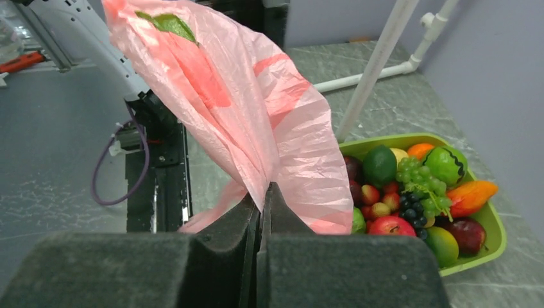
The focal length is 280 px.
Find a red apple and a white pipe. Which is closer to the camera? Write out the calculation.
Red apple: at (390, 224), depth ≈ 46.7 cm
White pipe: at (380, 51), depth ≈ 40.9 cm
Comparison: 40.9 < 46.7
Closer: white pipe
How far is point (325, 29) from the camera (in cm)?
87.5
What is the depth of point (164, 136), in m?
0.64
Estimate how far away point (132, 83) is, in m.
0.50
